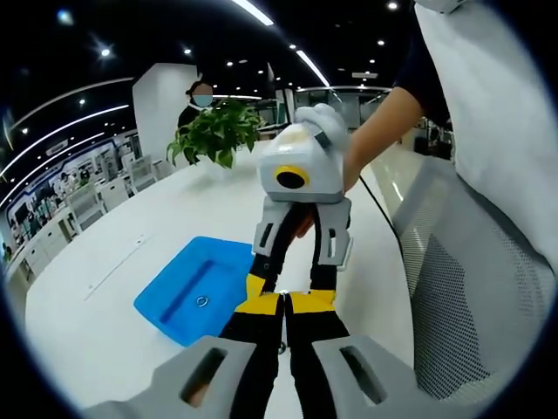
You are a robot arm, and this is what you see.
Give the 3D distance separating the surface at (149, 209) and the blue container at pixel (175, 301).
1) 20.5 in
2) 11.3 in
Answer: 1) 20.5 in
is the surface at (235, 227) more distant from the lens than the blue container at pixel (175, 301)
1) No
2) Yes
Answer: 2) Yes
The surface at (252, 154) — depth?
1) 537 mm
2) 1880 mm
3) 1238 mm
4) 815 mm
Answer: 3) 1238 mm
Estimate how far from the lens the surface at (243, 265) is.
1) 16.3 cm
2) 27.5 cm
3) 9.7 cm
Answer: 2) 27.5 cm
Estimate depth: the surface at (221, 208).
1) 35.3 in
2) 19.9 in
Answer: 2) 19.9 in
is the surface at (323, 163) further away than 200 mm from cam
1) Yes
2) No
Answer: 2) No
